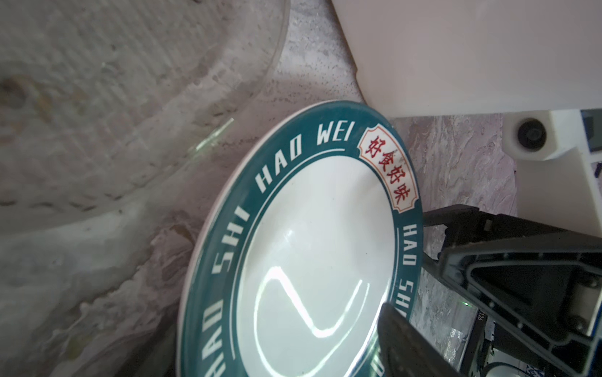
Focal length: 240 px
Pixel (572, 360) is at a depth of 140 mm.
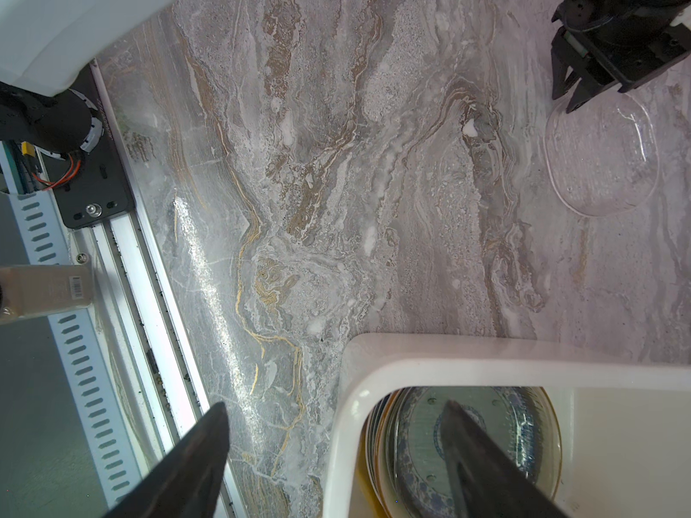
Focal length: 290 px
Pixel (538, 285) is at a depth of 368 mm.
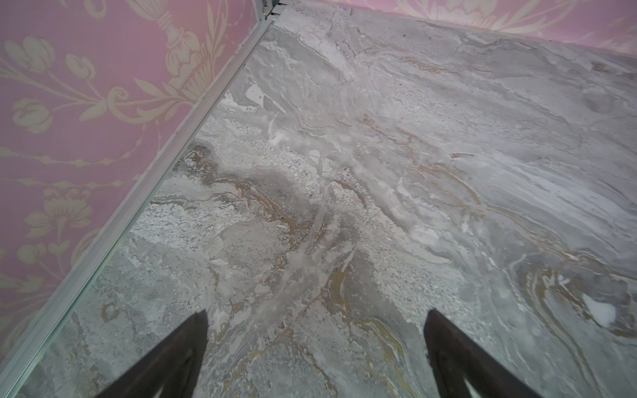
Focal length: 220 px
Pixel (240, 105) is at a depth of 261 mm.
